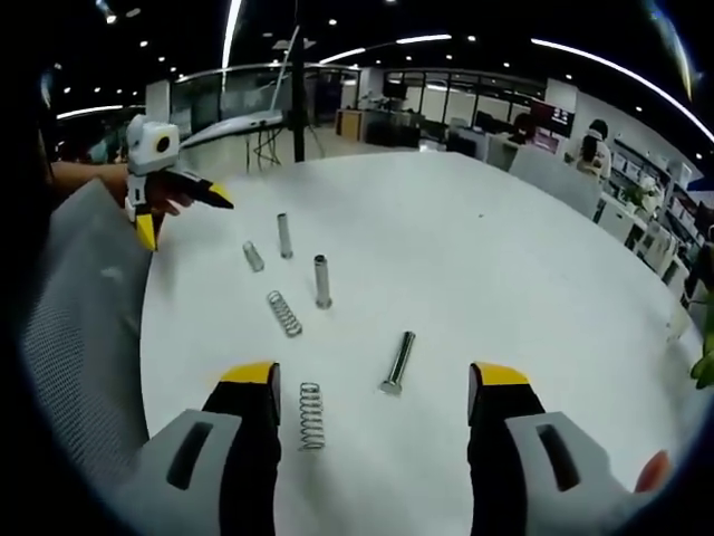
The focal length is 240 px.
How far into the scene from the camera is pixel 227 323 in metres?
0.204

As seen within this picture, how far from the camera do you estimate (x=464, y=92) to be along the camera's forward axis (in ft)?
13.726

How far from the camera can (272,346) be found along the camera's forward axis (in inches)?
7.53

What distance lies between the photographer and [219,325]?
0.656 ft

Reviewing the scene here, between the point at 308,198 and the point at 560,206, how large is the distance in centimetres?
90.2

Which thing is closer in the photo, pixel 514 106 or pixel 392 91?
pixel 514 106

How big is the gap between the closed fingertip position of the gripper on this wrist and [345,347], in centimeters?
7.7

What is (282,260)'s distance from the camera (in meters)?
0.288

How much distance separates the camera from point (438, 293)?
26.1 centimetres

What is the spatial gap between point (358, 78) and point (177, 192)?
6.591 m

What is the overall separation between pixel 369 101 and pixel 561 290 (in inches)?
244.40

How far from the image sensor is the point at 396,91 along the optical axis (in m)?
4.776

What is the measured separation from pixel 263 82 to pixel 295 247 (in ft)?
18.537

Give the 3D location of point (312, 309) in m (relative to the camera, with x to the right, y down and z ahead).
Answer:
(-0.052, 0.045, 0.230)

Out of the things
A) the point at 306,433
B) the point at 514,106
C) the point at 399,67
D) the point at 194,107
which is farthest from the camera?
the point at 399,67

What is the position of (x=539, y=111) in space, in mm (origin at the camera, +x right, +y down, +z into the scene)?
(2641, -2340, 2270)

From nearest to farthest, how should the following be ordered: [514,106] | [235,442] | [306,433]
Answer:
[235,442] → [306,433] → [514,106]

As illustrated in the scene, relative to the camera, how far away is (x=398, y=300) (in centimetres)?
24.8

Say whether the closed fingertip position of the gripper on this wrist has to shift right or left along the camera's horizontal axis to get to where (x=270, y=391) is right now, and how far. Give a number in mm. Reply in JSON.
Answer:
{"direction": "left", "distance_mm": 41}

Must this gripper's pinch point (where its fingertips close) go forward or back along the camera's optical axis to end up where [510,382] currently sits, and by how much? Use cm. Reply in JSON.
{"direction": "back", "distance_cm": 5.0}

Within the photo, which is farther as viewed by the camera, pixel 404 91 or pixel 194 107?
pixel 404 91

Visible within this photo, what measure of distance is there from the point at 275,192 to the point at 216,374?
40.7 cm

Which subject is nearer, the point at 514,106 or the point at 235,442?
the point at 235,442

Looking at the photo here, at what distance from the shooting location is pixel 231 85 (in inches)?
133.24

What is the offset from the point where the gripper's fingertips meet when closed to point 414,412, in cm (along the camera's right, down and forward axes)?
(3.3, 5.1, 2.8)

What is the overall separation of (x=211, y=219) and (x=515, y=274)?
0.526 m

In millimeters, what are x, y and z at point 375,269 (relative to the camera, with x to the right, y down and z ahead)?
(12, 5, 287)
